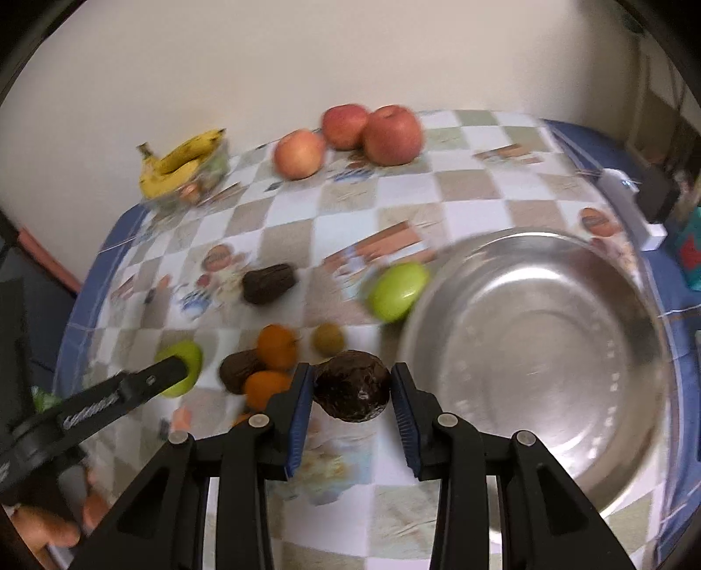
Could you estimate how far the steel bowl at x=539, y=351 is from the camera, in mm?
Answer: Approx. 165 millimeters
depth of the green apple at x=398, y=290
(in mm)
Answer: Approx. 183 millimeters
How far from the camera would you say the mango at x=192, y=357 is, in mm?
Answer: Approx. 173 millimeters
Can you tell me which is farther away, the point at x=351, y=112 or the dark brown avocado at x=353, y=385?
Answer: The point at x=351, y=112
Now determine: the point at x=397, y=148 or the point at x=389, y=413, which is farther from the camera?
Answer: The point at x=397, y=148
Estimate, in the real 3D scene, the distance from the green apple at x=398, y=290 to the dark brown avocado at x=353, y=385. (in mm)
Answer: Approx. 92 millimeters
